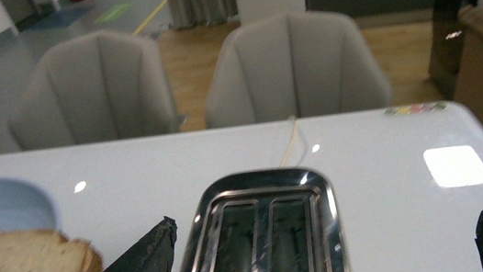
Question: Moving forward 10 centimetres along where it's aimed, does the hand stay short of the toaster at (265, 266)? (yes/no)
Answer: yes

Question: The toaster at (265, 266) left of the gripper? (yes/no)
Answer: yes

